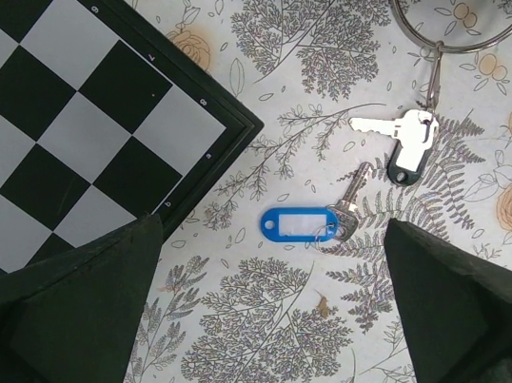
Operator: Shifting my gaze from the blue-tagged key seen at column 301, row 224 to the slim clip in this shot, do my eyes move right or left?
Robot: right
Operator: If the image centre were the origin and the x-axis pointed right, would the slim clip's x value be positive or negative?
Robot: positive
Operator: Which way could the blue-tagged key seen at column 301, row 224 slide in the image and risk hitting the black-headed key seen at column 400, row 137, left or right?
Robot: right
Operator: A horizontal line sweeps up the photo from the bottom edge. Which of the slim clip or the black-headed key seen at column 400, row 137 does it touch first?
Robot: the black-headed key
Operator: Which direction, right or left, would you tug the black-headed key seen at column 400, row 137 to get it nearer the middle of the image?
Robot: left
